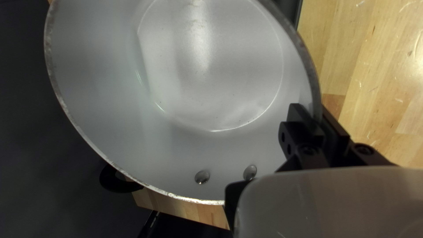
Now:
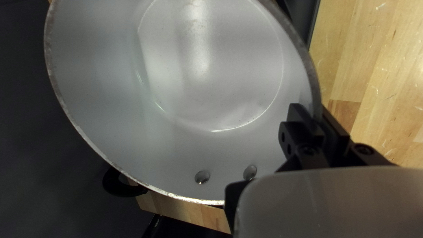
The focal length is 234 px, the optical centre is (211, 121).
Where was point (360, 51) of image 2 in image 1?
[343, 46]
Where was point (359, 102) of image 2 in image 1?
[343, 95]
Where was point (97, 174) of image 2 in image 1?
[93, 171]
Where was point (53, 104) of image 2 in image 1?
[51, 100]
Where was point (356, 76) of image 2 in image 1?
[340, 70]
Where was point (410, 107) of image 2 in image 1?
[391, 99]
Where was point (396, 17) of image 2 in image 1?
[374, 14]
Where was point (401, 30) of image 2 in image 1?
[380, 25]
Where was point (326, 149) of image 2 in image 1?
on the gripper
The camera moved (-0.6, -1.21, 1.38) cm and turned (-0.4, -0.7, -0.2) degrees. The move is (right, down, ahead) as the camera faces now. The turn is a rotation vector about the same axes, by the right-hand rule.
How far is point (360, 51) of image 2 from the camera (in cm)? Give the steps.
Match in image 1: (343, 46)
Lens distortion: small
Corrected for the turn = (343, 46) rotated by (0.4, 0.7, 0.2) degrees = (347, 44)
Parallax in x = 347 - 360 = -13 px
Pixels from centre = 347 - 211 = 136 px
Depth = (focal length * move right - pixels from centre * move ahead) / parallax = (234 * (-0.6) - 136 * 1.38) / (-13) = (-140.4 - 187.68) / (-13) = -328.08 / (-13) = 25.2 cm
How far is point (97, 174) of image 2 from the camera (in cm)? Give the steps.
Match in image 1: (93, 171)
Lens distortion: small
Corrected for the turn = (93, 171) rotated by (0.4, 0.7, 0.2) degrees = (97, 169)
Parallax in y = 169 - 174 = -5 px, too small to triangulate
Depth ≈ 58.5 cm
